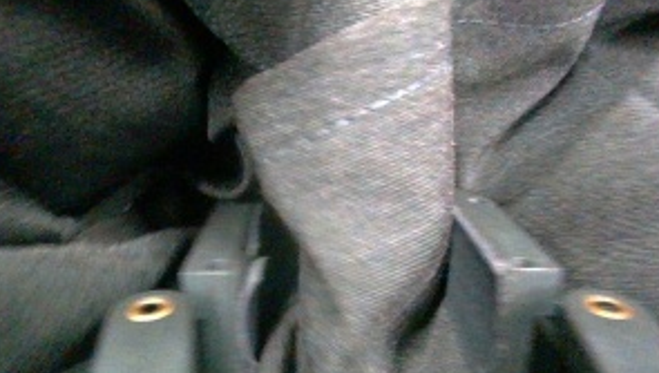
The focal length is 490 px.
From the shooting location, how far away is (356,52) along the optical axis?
0.271 ft

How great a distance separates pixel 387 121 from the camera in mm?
85

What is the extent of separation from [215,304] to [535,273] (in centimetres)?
5.3

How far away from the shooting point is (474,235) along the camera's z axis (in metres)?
0.090

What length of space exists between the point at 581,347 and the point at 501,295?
0.045 feet

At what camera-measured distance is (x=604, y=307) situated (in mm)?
78

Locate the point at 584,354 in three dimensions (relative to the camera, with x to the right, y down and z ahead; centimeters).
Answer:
(3.7, 2.4, 7.1)

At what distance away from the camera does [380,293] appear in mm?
87

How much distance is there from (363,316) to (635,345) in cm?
4.1

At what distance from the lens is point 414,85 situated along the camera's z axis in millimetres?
85

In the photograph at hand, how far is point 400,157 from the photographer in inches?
3.40

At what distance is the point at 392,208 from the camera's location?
8.7 centimetres

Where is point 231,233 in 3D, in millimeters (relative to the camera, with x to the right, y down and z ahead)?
(-19, 9, 91)

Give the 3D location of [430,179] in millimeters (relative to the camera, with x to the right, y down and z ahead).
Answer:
(18, -1, 89)

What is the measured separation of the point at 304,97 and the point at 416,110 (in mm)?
20

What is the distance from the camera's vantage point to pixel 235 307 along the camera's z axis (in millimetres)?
81

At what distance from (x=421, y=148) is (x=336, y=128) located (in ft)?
0.052

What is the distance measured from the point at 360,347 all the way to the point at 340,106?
43 mm
